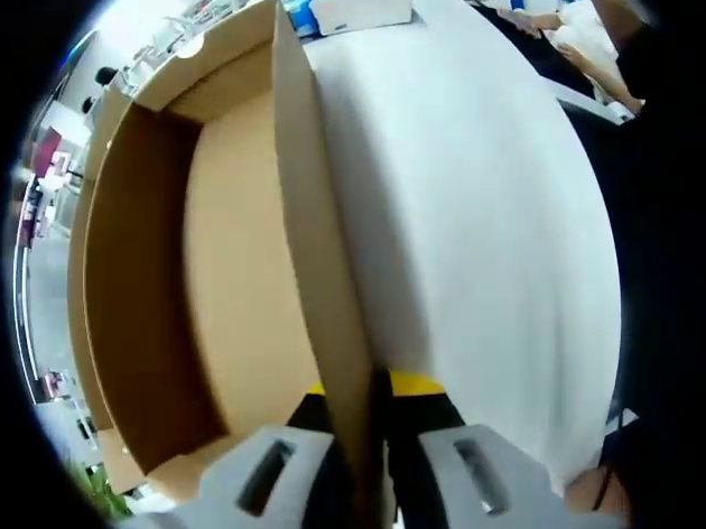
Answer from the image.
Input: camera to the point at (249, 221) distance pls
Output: roughly 146 millimeters
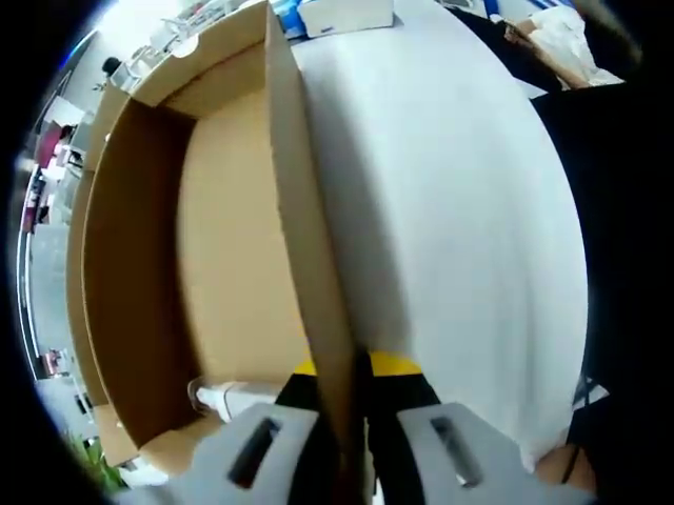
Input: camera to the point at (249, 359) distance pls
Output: roughly 129 millimeters
